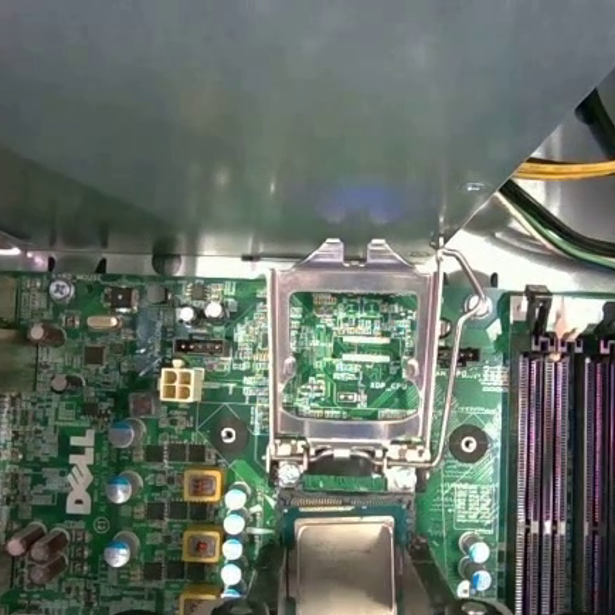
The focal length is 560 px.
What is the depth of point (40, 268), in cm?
18.7
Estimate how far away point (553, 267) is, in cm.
18.6
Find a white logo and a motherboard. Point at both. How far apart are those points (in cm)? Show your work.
White logo: at (80, 478), depth ~ 17.7 cm
Motherboard: at (121, 478), depth ~ 17.3 cm
Difference in the image plane ~ 1.5 cm
Depth difference = 17.7 - 17.3 = 0.4 cm
Distance = sqrt(difference in the image plane**2 + depth difference**2) = sqrt(1.5**2 + 0.4**2) = 1.6 cm
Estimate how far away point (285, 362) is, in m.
0.168
